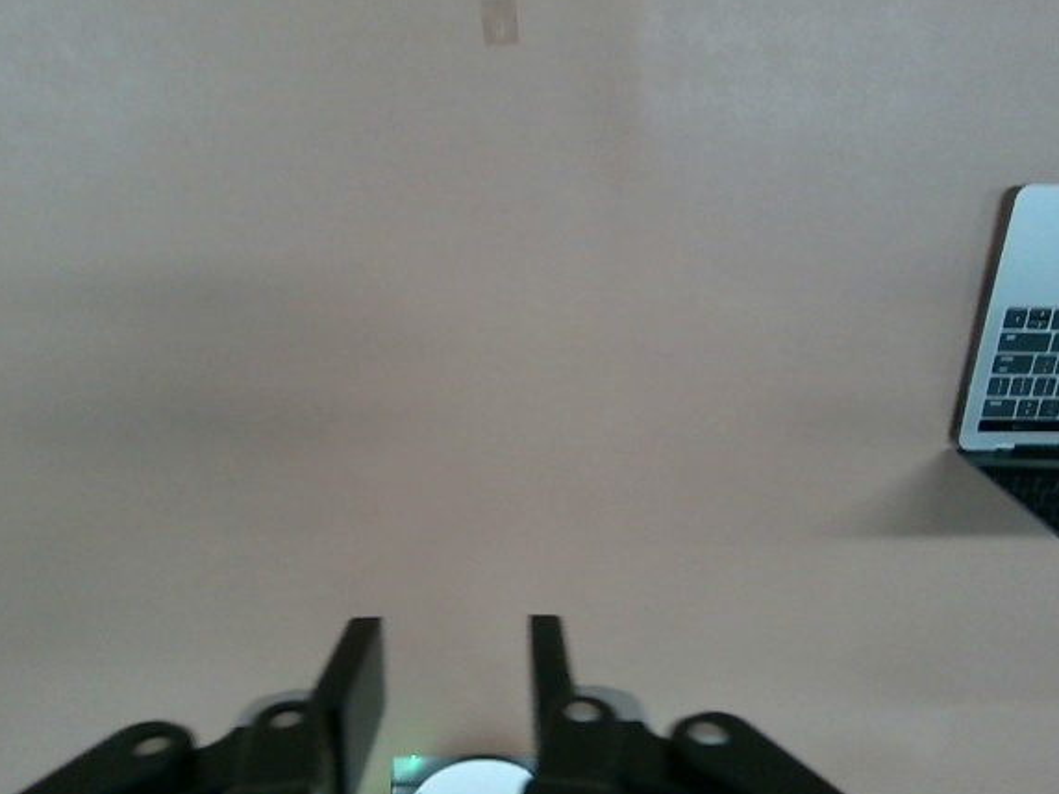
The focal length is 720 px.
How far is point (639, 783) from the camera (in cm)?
10.6
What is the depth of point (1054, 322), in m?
0.551
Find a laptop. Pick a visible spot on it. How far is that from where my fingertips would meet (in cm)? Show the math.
Where the fingertips would meet: pixel (456, 656), depth ≈ 16.4 cm
Laptop: pixel (1024, 395), depth ≈ 57.0 cm
Forward = object depth − fingertip depth = 57.0 − 16.4 = 40.6 cm
Right of the fingertips ≈ 43.0 cm
Down from the fingertips ≈ -5.5 cm
Straight-line distance = √(forward² + right² + down²) = √(40.6² + 43.0² + (-5.5)²) = 59.4 cm
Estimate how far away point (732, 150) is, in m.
0.515
